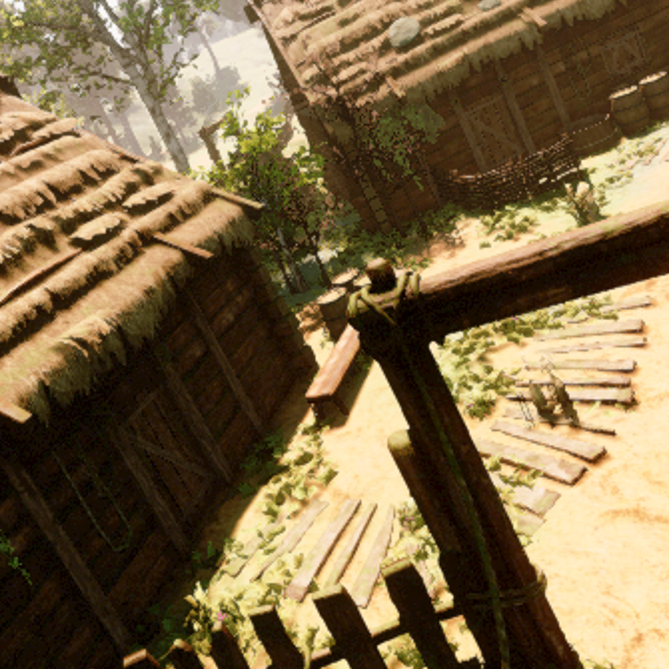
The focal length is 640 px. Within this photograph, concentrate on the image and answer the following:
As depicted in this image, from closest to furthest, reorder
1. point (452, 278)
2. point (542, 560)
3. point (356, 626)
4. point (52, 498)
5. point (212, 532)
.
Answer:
point (452, 278)
point (356, 626)
point (542, 560)
point (52, 498)
point (212, 532)

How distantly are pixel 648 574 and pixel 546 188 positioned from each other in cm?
1052

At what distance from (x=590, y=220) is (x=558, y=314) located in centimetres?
332

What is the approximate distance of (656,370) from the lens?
358 inches

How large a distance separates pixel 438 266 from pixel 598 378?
6.12m

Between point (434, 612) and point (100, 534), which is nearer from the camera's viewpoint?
point (434, 612)

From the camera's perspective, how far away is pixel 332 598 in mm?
5697

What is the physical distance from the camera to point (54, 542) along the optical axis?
751 cm

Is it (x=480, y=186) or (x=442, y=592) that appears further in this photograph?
(x=480, y=186)

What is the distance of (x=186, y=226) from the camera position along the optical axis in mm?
10539

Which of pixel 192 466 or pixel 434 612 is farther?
pixel 192 466

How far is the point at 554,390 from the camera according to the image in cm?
913

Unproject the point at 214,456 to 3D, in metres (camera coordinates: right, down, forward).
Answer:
(-1.92, 1.83, 10.17)

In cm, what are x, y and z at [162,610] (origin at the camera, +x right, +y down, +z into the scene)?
(-229, 351, 869)

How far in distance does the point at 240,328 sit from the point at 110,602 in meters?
4.88

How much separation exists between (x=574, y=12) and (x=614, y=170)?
16.1ft

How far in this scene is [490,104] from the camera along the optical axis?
18016 millimetres

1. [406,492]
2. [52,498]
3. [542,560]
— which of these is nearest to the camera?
[542,560]

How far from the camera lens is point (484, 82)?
58.0 feet

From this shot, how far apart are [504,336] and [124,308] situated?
19.8ft

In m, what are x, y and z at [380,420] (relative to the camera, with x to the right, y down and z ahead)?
(0.62, 1.21, 10.21)

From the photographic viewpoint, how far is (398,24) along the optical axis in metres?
17.5

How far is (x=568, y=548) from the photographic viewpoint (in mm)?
7079
